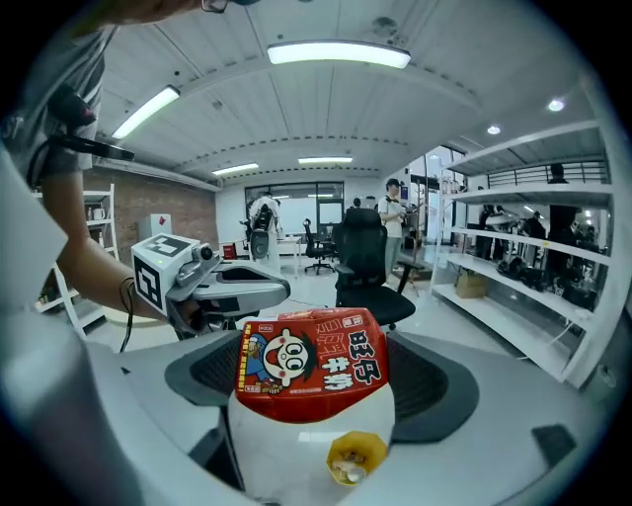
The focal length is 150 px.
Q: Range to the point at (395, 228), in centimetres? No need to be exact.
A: 235
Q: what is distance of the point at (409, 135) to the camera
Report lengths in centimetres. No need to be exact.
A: 241
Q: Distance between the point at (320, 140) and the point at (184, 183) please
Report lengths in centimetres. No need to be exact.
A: 391
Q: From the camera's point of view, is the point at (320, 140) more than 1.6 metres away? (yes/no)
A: Yes.
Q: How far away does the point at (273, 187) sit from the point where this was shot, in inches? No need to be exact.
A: 201
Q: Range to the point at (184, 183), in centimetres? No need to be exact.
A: 321
